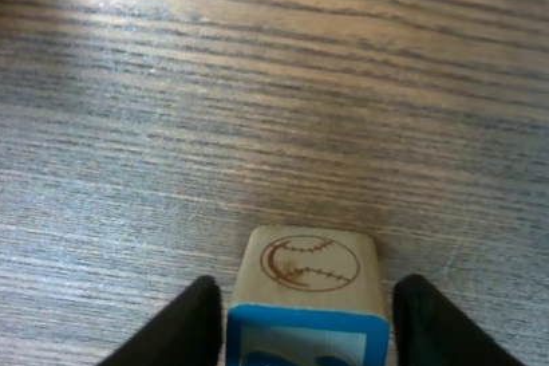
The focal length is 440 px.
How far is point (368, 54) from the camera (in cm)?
9.3
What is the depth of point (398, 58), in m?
0.093
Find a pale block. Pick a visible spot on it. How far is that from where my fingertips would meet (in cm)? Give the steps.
Where the fingertips would meet: at (310, 298), depth ≈ 9.5 cm
Pale block: at (308, 330), depth ≈ 7.9 cm
Forward = object depth - fingertip depth = 7.9 - 9.5 = -1.6 cm
Right of the fingertips ≈ 0.0 cm
Down from the fingertips ≈ 0.0 cm
Distance = sqrt(forward^2 + right^2 + down^2) = sqrt((-1.6)^2 + 0.0^2 + 0.0^2) = 1.6 cm
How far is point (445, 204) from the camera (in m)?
0.102
